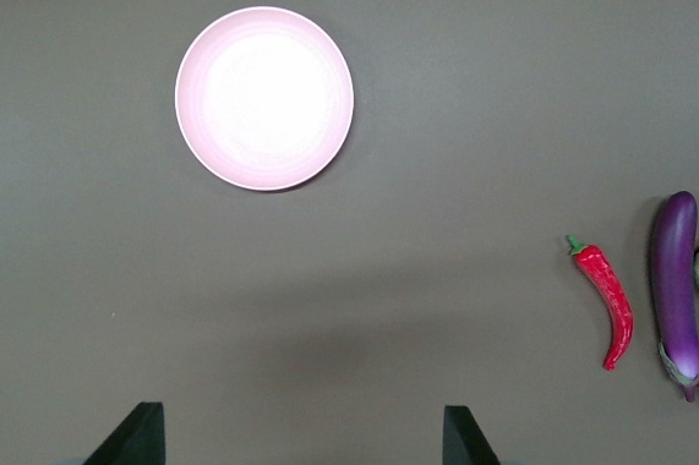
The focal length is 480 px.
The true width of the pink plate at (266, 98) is 0.197 meters.
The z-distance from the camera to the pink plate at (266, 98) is 0.538 meters.
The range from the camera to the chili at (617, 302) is 0.542 meters.
